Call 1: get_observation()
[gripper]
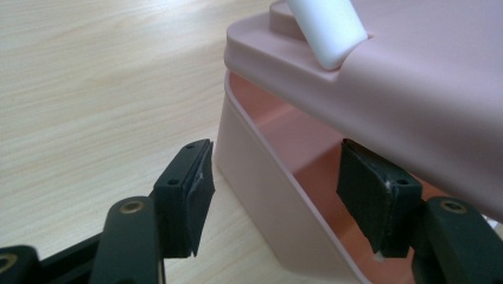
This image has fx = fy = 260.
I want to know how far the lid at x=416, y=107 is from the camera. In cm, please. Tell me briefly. Around 6.7 cm.
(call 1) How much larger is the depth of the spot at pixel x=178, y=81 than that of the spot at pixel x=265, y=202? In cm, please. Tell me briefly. Just about 10.6 cm.
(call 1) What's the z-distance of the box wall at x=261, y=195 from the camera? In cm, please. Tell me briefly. Close to 18.6 cm.
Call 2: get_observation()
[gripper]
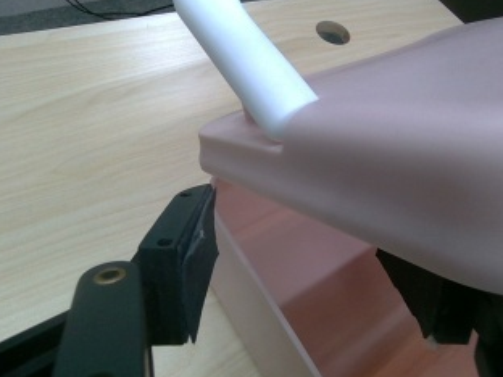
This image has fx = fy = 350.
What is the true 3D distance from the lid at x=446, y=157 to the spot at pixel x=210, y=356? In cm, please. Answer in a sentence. I'd say 23.8 cm.
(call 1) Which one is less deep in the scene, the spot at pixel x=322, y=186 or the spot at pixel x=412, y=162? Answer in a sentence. That would be the spot at pixel x=412, y=162.
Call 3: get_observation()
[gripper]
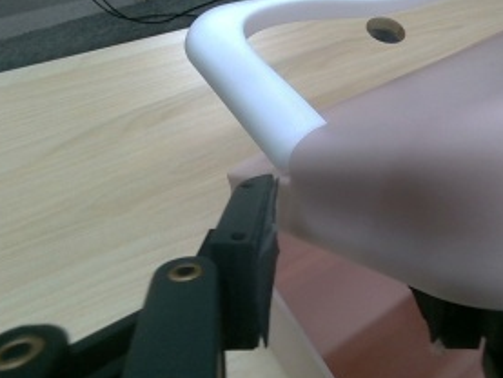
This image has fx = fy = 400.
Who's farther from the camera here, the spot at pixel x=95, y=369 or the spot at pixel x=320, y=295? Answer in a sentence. The more distant is the spot at pixel x=320, y=295.
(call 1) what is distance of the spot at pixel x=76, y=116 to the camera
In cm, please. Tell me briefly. Looks like 24.8 cm.
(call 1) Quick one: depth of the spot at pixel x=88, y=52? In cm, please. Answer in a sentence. The spot at pixel x=88, y=52 sits about 28.0 cm away.
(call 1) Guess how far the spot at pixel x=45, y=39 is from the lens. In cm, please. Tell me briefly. Somewhere near 27.5 cm.
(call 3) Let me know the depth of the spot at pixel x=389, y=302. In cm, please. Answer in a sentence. The spot at pixel x=389, y=302 sits about 29.0 cm away.
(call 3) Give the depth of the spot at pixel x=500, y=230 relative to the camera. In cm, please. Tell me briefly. Close to 6.0 cm.
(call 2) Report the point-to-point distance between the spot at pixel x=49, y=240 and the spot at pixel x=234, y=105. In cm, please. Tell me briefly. roughly 21.2 cm
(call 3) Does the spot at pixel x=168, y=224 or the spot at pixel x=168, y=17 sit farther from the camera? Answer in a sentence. The farther one is the spot at pixel x=168, y=17.
